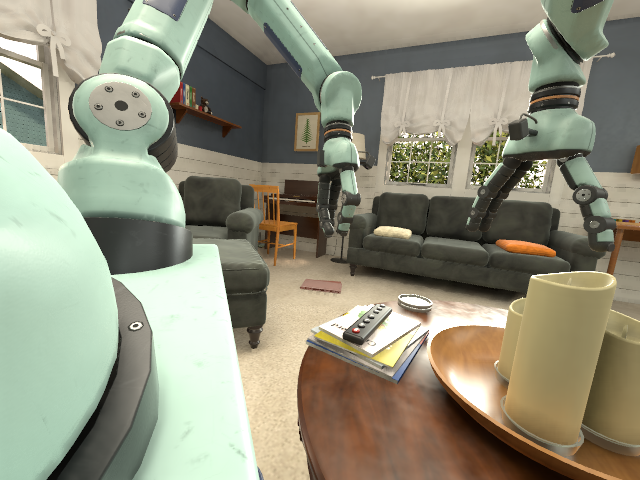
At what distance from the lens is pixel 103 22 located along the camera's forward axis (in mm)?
2105

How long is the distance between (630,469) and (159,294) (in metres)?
0.589

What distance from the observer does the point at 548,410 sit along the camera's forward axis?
35.2 cm

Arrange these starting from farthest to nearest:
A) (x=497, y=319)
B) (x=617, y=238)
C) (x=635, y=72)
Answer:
(x=635, y=72) > (x=617, y=238) > (x=497, y=319)

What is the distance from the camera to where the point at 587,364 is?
0.335 meters

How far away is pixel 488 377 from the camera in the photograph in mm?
506

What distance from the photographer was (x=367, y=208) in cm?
359.5

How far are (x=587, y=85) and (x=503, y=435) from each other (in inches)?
145.56

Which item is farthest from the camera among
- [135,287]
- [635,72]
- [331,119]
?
[635,72]

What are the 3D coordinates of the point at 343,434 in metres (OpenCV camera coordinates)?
(0.032, 0.261, 0.371)

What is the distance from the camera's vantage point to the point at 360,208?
3.642 m

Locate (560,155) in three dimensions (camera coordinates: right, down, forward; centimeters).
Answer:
(34.0, -12.0, 39.1)

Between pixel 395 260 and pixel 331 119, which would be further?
pixel 395 260

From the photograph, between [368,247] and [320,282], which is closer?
[320,282]

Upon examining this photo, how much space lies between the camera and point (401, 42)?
312.5cm

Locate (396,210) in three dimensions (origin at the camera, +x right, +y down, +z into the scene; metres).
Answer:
(0.861, -0.332, 3.113)

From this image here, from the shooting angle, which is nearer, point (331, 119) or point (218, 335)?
point (218, 335)

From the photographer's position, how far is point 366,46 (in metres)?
3.260

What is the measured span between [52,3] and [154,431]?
9.309 feet

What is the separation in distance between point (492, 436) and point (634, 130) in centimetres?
366.4

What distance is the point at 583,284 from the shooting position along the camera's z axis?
0.374 m

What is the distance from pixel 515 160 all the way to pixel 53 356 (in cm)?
56.3

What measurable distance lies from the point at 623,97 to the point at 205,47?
13.468 feet
